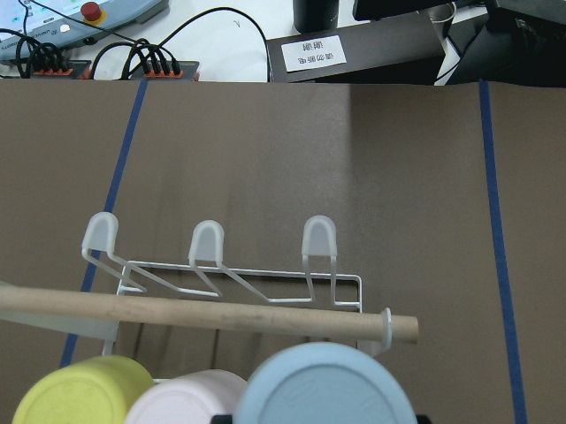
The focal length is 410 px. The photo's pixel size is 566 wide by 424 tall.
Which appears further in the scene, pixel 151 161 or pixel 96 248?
pixel 151 161

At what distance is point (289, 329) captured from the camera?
20.7cm

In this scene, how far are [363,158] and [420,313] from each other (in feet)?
0.554

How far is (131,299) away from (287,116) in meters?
0.308

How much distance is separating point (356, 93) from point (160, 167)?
239mm

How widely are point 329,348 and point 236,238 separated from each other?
10.45 inches

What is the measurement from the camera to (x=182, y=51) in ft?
2.144

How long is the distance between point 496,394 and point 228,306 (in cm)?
26.7

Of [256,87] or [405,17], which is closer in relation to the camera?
[256,87]

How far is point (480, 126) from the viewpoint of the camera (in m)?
0.446

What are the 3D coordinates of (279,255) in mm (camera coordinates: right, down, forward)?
(-4, 45, 403)

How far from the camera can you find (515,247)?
392mm

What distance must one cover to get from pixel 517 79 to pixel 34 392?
0.604 meters

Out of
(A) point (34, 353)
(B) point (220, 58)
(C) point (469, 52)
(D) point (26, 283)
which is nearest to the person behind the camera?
(A) point (34, 353)

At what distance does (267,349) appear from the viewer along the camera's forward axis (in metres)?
0.368

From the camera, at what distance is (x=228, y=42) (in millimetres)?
656

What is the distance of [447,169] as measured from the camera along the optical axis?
429mm

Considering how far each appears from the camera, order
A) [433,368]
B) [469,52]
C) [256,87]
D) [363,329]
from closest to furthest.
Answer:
[363,329]
[433,368]
[256,87]
[469,52]

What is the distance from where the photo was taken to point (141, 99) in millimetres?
492

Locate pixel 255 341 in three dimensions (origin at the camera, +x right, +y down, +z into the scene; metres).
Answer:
(-0.026, 0.119, 0.371)

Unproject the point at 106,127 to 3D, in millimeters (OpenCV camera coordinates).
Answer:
(-208, -97, 479)

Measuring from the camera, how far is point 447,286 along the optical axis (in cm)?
38.1

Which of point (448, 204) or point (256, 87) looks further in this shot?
point (256, 87)
